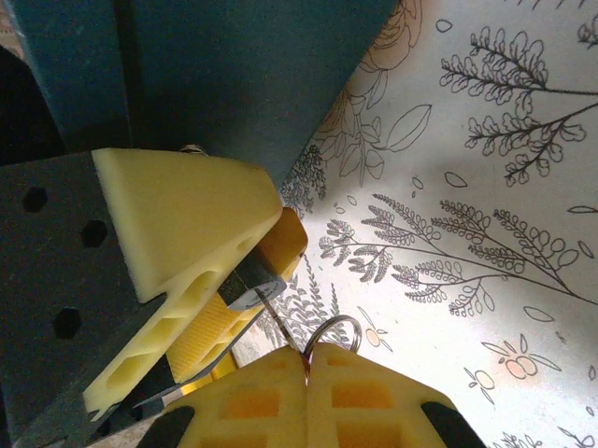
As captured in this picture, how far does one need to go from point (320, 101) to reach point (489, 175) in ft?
0.177

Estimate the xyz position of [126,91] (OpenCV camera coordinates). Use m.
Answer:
(-0.040, -0.030, 0.082)

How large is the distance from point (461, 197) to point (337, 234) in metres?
0.065

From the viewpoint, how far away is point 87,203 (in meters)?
0.073

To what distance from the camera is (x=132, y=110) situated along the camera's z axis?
8.8 cm

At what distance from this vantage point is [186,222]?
0.077 metres

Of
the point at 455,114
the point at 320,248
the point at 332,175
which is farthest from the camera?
the point at 320,248

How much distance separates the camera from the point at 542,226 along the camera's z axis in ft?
0.254

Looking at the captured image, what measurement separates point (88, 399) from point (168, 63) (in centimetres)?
7.4

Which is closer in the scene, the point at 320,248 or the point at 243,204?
the point at 243,204

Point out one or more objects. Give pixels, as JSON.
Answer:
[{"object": "key", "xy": [334, 318]}]

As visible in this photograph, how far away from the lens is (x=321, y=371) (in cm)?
7.4

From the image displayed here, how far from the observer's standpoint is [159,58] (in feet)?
0.263

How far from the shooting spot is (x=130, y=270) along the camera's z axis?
0.068 metres

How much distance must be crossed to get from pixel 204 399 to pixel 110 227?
37 mm

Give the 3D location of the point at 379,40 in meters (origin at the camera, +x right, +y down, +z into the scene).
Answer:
(0.022, -0.052, 0.103)

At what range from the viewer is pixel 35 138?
127mm

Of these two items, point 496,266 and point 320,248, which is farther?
point 320,248
